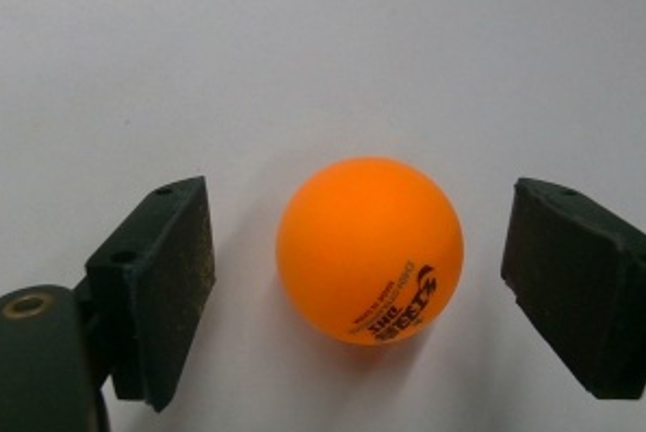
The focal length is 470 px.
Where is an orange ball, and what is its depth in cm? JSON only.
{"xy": [369, 250], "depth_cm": 8.4}
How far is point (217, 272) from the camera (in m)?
0.115
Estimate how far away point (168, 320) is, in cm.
7.7
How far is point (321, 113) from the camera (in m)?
0.140
